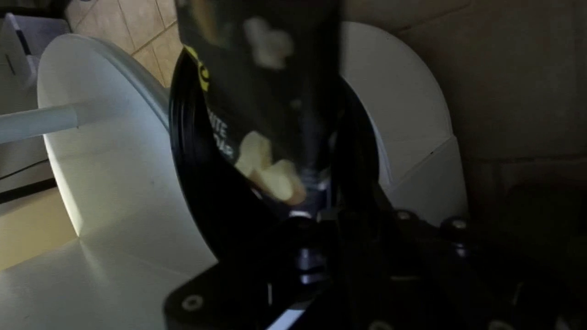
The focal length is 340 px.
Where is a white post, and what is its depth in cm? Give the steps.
Location: (33, 123)
Edge pixels: (34, 109), (39, 135)
Size in pixels = √((39 − 34)² + (135 − 109)²) = 26 px
Physical size ≈ 3.2 cm
Distance from the camera = focal length × physical size ÷ size in pixels = 340 × 3.2 ÷ 26 = 41.8 cm
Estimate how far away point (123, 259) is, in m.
0.487
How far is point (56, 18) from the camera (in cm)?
209.8
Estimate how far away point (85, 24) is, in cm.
193.4
